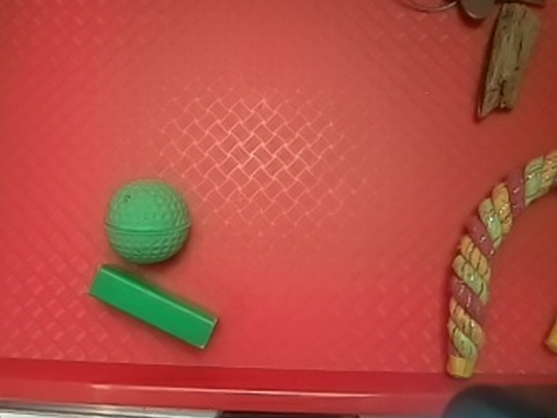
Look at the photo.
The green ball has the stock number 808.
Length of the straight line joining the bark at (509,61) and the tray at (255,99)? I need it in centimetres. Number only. 13.7
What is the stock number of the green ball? The green ball's stock number is 808.
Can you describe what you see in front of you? I see a red surface with a woven-looking texture and a raised edge along the bottom. A dimpled green ball and a green rectangular block sit on the left, while a twisted, multicoloured glittery item curves along the right. A piece of weathered wood is near the top right, next to something metallic that is partly out of view.
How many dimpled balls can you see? Just one
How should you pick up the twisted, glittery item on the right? Grip it gently around its thickness and lift slowly, in case it is fragile.
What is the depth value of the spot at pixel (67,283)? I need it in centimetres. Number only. 28.1
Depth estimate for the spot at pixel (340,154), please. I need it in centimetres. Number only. 30.5
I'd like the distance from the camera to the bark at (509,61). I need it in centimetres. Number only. 30.8
